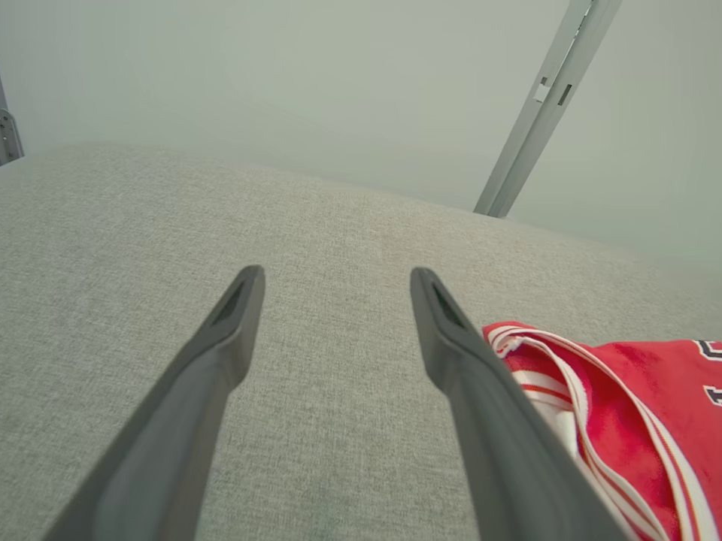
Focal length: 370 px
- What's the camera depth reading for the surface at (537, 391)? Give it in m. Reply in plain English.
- That's 0.214m.
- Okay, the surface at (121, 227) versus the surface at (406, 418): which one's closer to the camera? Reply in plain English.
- The surface at (406, 418), by the look of it.
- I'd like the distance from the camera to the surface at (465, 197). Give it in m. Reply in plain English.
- Estimated at 0.750m.
